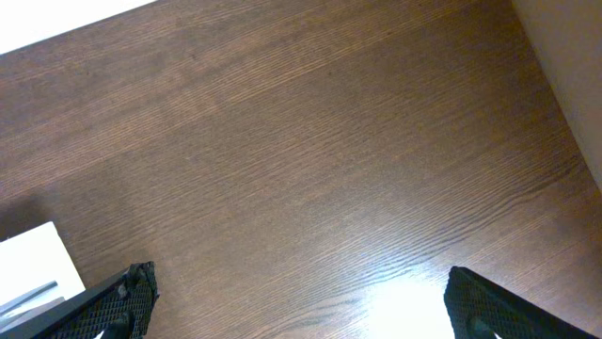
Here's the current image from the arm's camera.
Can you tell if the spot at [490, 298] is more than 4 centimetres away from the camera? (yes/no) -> Yes.
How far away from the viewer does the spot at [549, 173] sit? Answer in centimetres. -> 40.1
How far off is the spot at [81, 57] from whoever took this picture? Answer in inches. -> 13.7
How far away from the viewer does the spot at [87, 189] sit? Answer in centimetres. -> 33.7
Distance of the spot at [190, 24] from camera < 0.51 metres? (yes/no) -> Yes.
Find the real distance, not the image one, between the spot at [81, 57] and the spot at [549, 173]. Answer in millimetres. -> 602
